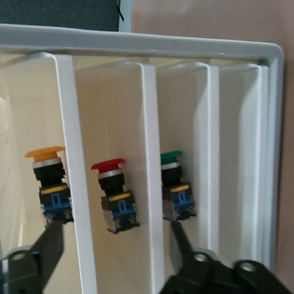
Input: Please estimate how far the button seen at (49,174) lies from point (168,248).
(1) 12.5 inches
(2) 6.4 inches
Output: 2
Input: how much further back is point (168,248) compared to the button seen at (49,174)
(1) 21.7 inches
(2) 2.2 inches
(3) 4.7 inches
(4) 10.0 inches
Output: 2
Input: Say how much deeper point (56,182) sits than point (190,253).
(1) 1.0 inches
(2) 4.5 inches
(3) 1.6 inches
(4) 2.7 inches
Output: 2
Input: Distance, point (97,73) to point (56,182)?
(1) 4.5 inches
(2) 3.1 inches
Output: 1
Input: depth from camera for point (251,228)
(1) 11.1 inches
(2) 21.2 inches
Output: 1
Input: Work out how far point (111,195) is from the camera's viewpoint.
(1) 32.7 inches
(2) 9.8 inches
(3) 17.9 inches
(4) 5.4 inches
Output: 2
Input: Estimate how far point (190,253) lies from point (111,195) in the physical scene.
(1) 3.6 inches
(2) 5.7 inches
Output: 2
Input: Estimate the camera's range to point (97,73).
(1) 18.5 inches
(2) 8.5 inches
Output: 2
